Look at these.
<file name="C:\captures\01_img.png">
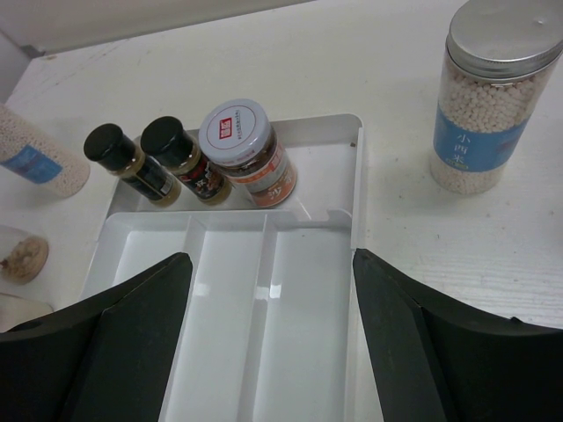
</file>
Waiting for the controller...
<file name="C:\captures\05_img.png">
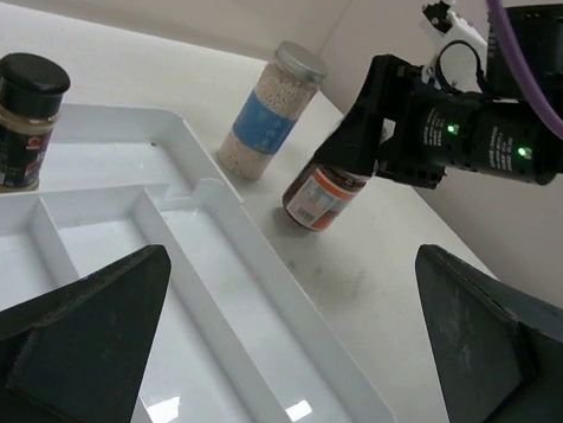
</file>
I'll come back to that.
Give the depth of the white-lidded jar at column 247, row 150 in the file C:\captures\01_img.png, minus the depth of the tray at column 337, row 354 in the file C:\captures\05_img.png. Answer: -9.3 centimetres.
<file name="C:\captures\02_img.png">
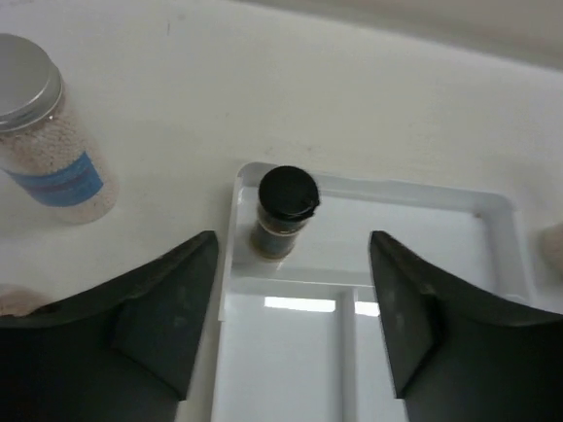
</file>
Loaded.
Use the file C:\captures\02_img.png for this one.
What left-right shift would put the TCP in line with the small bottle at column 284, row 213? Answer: Left: 0.8 centimetres.
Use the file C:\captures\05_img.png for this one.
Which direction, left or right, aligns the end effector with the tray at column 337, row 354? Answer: Right.
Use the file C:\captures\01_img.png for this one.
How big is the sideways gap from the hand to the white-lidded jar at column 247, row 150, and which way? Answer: Left: 2.2 centimetres.
